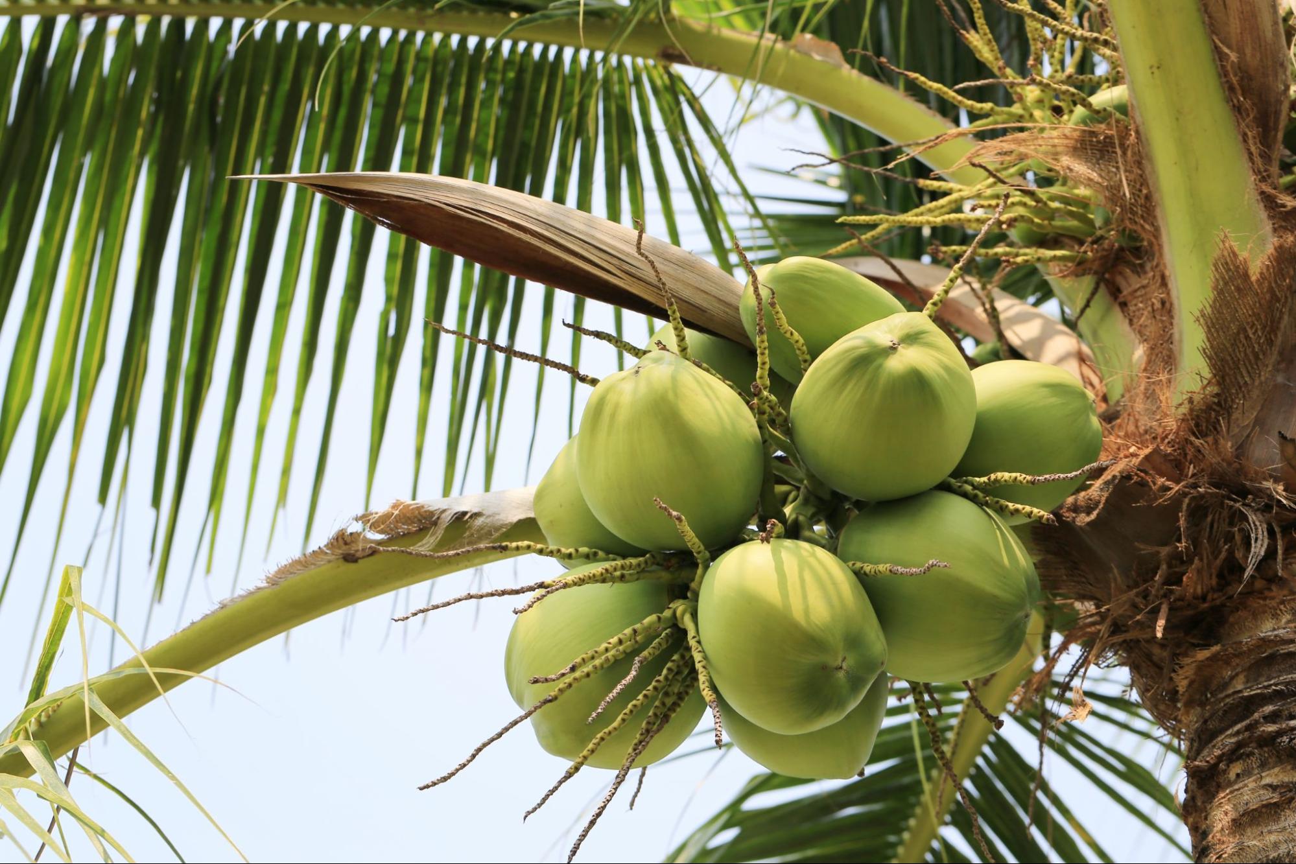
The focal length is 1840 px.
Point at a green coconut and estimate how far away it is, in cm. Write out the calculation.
Position in the image: (952, 595)
Opposite edges: (887, 502), (1001, 667)
Apparent span = √((1001 − 887)² + (667 − 502)²) = 201 px
Physical span ≈ 19.6 cm
Depth = focal length × physical span ÷ apparent span = 1840 × 19.6 ÷ 201 = 179.4 cm
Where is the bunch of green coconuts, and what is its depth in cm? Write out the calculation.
Position in the image: (786, 527)
Opposite edges: (433, 782), (1050, 367)
Apparent span = √((1050 − 433)² + (782 − 367)²) = 744 px
Physical span ≈ 72.9 cm
Depth = focal length × physical span ÷ apparent span = 1840 × 72.9 ÷ 744 = 180.3 cm
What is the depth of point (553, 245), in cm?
194.3
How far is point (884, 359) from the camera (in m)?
1.752
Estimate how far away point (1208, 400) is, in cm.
213.2
